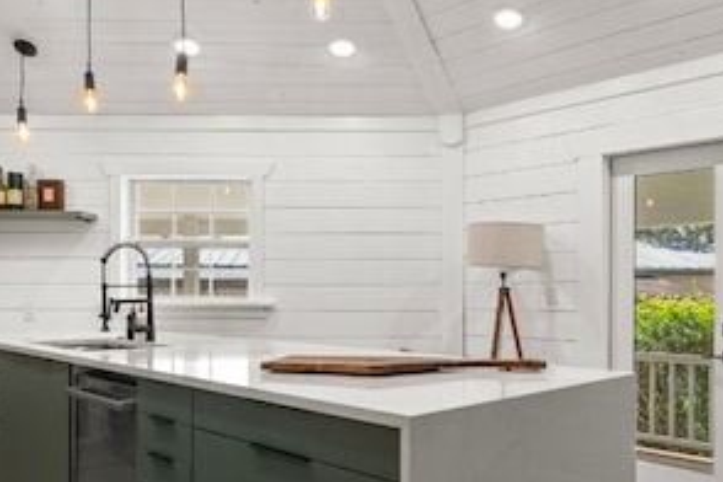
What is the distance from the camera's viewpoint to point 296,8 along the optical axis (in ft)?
13.3

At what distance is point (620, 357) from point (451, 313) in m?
1.11

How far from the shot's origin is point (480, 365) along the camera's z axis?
87.2 inches

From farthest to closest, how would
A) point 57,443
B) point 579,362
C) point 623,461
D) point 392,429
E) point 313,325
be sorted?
point 313,325 > point 579,362 > point 57,443 > point 623,461 > point 392,429

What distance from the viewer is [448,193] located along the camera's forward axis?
4.62m

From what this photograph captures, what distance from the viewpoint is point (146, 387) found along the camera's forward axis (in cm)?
229

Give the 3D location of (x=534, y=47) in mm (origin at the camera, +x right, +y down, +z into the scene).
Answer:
(910, -994, 3891)

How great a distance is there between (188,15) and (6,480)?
100 inches

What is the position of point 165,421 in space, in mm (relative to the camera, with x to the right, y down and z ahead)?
(-586, 548, 2176)

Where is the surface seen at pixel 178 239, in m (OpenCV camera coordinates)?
(-1.20, 0.01, 4.85)

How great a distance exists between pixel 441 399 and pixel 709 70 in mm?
2625

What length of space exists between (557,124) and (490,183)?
0.55m

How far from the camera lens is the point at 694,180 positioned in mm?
3567

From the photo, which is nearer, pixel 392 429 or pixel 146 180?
pixel 392 429

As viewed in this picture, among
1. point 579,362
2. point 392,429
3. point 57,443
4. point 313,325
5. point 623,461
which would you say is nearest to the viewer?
point 392,429

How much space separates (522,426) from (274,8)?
3.02m

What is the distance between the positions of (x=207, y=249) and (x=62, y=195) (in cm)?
95

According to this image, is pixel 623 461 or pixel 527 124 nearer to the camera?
pixel 623 461

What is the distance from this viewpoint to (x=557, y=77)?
402 cm

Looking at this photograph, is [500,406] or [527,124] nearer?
[500,406]

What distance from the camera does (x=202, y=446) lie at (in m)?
2.00

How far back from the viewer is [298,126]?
479cm

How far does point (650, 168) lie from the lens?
12.3ft
